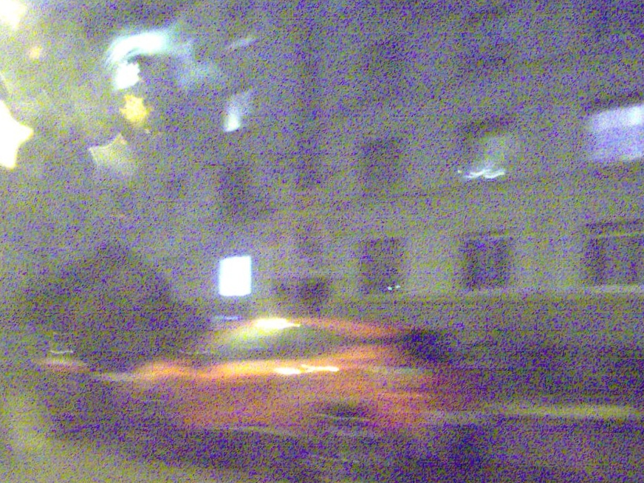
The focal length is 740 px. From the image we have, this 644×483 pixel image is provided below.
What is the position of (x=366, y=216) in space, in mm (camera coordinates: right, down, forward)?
(1393, -730, 22902)

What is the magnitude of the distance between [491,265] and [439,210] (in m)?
2.22

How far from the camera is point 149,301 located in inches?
909

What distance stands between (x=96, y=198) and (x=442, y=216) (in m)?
18.3

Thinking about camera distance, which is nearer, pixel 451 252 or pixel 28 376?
pixel 28 376

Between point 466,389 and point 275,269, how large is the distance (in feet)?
62.4

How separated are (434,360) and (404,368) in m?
0.37

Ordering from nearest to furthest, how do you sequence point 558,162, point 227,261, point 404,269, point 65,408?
point 65,408, point 558,162, point 404,269, point 227,261

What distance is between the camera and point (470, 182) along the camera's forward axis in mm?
20863

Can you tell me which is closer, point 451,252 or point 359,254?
point 451,252

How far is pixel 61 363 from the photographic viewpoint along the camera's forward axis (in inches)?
368

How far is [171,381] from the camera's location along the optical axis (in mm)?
7867

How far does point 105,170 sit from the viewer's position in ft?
108

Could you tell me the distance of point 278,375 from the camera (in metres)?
6.96

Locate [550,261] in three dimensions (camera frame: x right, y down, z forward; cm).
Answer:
(585, 50, 1877)

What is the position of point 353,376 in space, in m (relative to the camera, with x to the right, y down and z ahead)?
(0.28, 1.16, 6.41)

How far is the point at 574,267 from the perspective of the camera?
18347 millimetres

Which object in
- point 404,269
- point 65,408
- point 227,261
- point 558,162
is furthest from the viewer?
point 227,261

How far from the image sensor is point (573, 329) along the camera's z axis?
59.6 ft

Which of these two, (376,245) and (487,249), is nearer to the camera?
(487,249)

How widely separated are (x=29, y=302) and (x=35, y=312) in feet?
1.37

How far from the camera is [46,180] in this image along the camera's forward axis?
123 feet

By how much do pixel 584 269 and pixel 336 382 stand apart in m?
13.4
